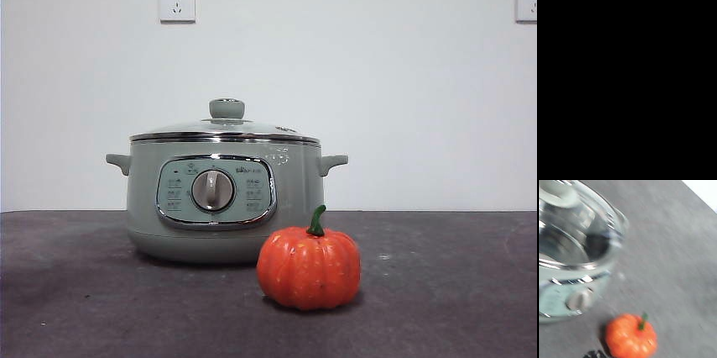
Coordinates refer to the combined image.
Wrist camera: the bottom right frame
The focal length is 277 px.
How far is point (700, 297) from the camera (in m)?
0.642
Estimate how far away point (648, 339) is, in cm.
44.4
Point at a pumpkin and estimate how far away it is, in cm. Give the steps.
Location: (631, 338)
Edges: (605, 339), (656, 339)
Span in the image = 656 - 605 = 51 px
Physical span ≈ 8.6 cm
Depth = focal length · physical span / span in the image = 277 · 8.6 / 51 = 46.7 cm
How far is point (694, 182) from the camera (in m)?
1.298
